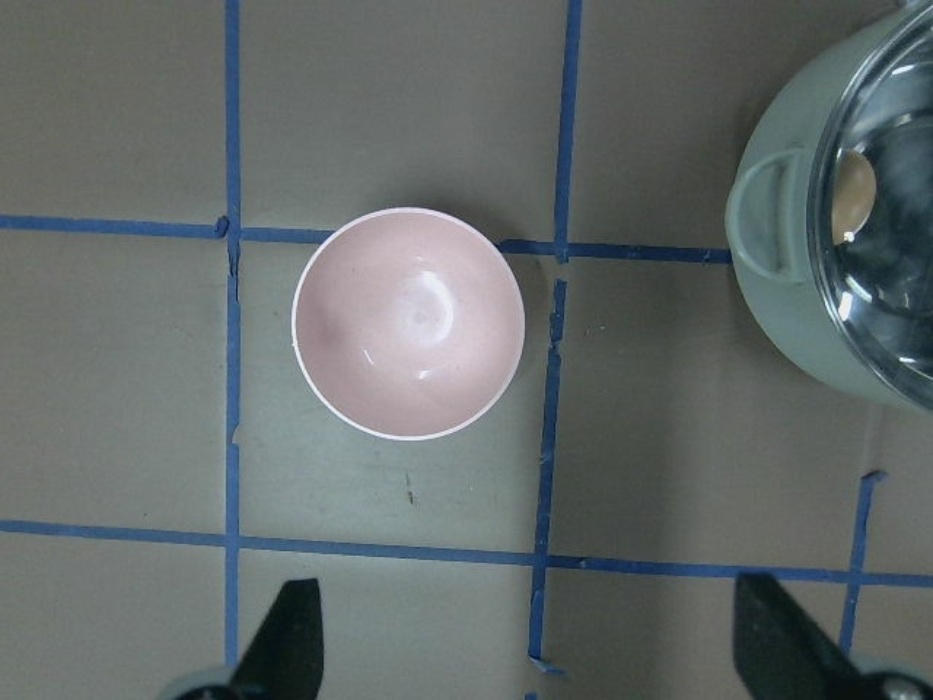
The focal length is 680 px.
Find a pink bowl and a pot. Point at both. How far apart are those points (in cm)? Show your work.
Pink bowl: at (410, 314), depth ~ 48.6 cm
Pot: at (831, 197), depth ~ 35.2 cm
Gap across the image ~ 23.7 cm
Depth gap = 48.6 - 35.2 = 13.4 cm
Distance = sqrt(gap across the image**2 + depth gap**2) = sqrt(23.7**2 + 13.4**2) = 27.2 cm
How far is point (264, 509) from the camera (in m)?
0.520
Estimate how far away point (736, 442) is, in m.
0.500
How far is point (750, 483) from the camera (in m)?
0.504
